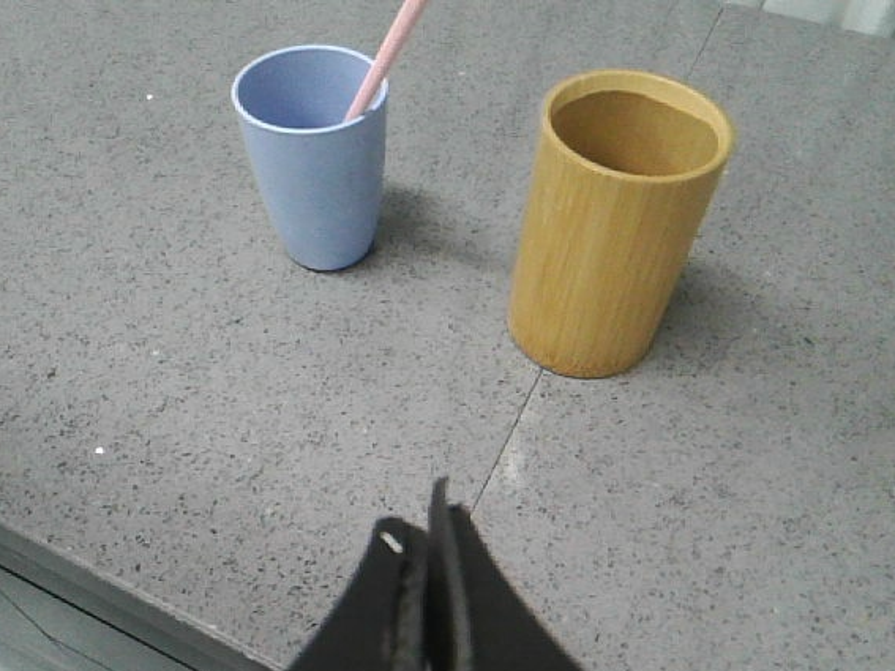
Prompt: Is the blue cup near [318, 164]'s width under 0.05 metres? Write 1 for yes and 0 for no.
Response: 0

